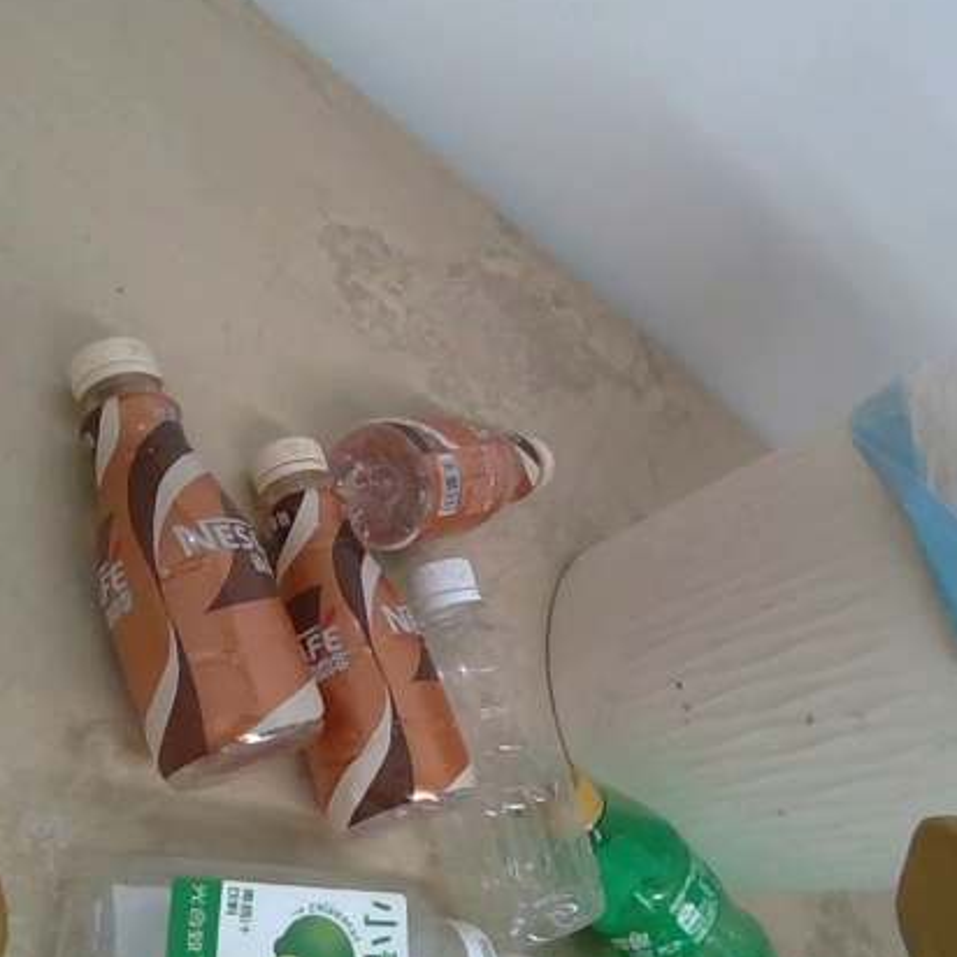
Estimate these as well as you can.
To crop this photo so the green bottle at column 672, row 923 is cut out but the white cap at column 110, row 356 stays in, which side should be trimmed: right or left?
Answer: right
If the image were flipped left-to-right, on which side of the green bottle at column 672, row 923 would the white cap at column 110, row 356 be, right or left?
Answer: right
